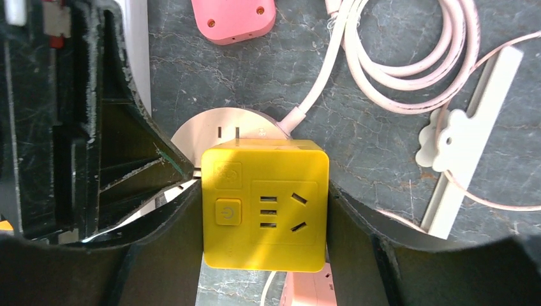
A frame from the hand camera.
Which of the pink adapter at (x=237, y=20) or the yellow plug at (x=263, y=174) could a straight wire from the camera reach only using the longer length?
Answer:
the pink adapter
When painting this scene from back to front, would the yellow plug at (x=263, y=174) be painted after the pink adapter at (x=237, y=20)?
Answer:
yes
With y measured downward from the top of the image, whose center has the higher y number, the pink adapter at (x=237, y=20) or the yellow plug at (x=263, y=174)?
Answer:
the yellow plug
